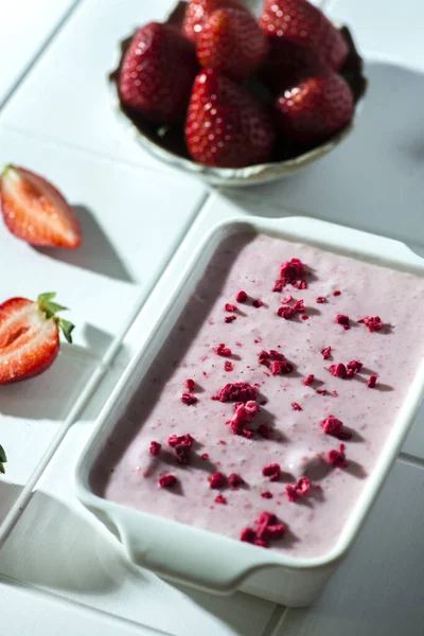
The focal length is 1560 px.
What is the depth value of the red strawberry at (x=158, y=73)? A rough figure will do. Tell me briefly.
The red strawberry at (x=158, y=73) sits about 23 inches away.
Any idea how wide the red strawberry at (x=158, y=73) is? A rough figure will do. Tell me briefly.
It's about 1 inch across.
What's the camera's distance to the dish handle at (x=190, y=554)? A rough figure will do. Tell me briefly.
18 inches.
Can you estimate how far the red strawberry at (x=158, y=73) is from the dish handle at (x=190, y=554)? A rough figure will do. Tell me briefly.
~9 inches
